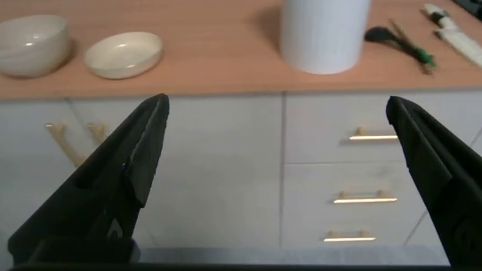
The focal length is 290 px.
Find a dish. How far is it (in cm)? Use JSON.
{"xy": [124, 52], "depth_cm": 57.3}
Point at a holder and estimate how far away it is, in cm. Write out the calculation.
Pixel: (327, 9)
Endpoints: (282, 10), (368, 13)
Size in pixels = √((368 − 282)² + (13 − 10)²) = 86 px
Real size ≈ 13.5 cm
Distance = focal length × real size / size in pixels = 290 × 13.5 / 86 = 45.5 cm
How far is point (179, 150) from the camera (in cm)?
62.6
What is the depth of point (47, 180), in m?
0.73
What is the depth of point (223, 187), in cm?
72.3
